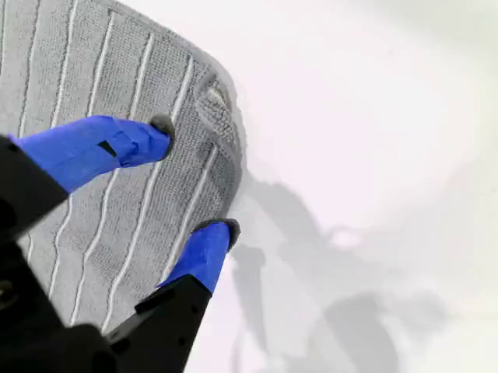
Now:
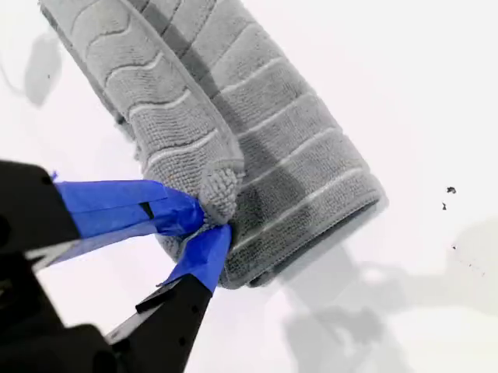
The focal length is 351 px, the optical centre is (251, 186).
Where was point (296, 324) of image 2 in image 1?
out of view
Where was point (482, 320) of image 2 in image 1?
out of view
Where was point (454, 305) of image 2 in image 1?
out of view
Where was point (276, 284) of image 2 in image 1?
out of view
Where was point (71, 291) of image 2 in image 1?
out of view
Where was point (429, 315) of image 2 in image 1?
out of view
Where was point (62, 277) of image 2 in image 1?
out of view
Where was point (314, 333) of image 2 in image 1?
out of view
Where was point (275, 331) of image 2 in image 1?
out of view
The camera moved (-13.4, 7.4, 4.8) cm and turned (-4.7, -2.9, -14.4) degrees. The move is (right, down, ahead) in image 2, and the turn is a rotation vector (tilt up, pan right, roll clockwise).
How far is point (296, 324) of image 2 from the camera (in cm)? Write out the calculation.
In image 1: out of view, so can't triangulate
Depth ≈ 22.1 cm
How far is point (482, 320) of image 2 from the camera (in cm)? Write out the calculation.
In image 1: out of view, so can't triangulate
Depth ≈ 16.8 cm
